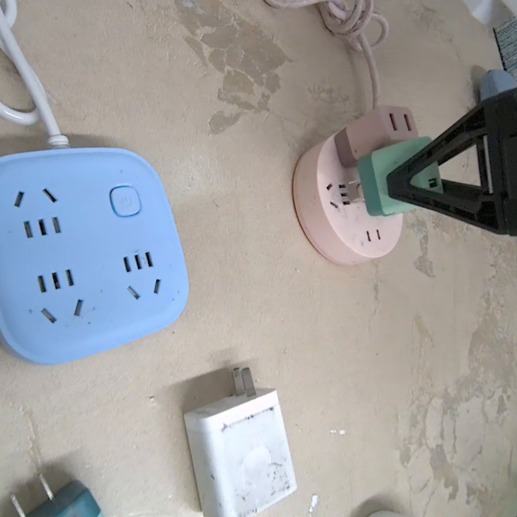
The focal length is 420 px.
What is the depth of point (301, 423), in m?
0.298
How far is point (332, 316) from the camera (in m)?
0.334
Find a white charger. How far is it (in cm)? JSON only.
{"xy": [236, 428], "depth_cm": 23.4}
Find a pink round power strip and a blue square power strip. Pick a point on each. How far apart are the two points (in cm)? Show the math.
Pink round power strip: at (349, 236), depth: about 31.9 cm
Blue square power strip: at (74, 228), depth: about 20.8 cm
Difference in the image plane: about 16.5 cm
Depth difference = 31.9 - 20.8 = 11.1 cm
Distance = sqrt(difference in the image plane^2 + depth difference^2) = sqrt(16.5^2 + 11.1^2) = 19.9 cm
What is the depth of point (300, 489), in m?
0.287
